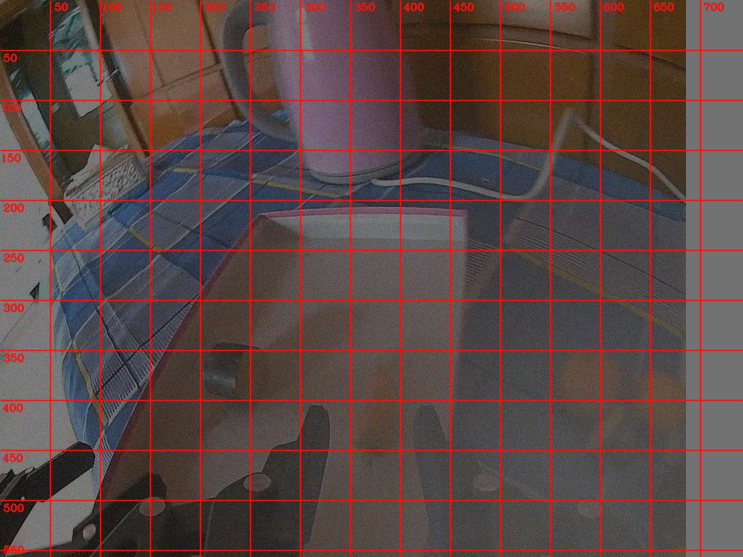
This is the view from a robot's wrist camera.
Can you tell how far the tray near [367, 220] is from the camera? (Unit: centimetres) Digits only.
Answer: 29.1
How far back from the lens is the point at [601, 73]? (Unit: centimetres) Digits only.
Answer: 27.2
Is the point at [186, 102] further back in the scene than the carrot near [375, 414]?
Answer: yes
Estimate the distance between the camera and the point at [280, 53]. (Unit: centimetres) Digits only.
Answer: 31.2
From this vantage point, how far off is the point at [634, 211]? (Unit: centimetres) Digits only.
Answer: 26.6
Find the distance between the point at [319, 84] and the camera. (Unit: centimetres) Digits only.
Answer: 31.7
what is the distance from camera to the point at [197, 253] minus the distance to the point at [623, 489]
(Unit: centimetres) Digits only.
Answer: 24.7
